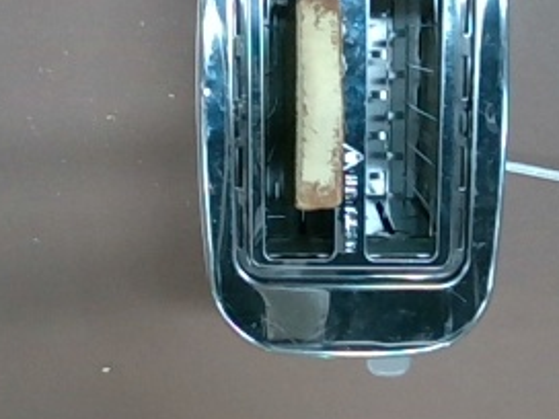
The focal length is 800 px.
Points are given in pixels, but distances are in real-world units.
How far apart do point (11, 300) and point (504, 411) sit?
38.5 centimetres

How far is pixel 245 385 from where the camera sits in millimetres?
618

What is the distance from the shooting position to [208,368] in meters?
0.616

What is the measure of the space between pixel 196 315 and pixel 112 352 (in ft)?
0.237

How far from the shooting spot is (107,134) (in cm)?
57.9

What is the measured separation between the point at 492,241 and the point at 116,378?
33.7 cm

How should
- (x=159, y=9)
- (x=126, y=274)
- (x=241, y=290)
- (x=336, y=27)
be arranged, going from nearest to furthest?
(x=336, y=27)
(x=241, y=290)
(x=159, y=9)
(x=126, y=274)

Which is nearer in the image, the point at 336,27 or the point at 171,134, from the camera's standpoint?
the point at 336,27

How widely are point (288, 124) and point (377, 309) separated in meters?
0.105

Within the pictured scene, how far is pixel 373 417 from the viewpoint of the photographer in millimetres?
620

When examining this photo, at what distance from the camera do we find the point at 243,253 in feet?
1.349

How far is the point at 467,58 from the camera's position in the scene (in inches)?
15.12

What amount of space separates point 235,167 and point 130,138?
199 millimetres

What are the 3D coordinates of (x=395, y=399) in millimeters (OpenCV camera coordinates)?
(89, 144, 615)

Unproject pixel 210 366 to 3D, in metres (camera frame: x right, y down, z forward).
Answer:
(-0.053, 0.119, 0.615)

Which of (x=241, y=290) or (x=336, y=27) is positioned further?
(x=241, y=290)

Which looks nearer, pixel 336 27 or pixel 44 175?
pixel 336 27

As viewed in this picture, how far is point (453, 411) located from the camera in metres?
0.616

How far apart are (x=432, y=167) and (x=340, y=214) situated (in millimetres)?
54

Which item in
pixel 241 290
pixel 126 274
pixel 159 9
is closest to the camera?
pixel 241 290

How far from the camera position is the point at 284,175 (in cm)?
40.8

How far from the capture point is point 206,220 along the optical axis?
1.348ft

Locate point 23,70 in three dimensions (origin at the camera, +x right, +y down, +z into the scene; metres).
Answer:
(-0.185, -0.101, 0.571)
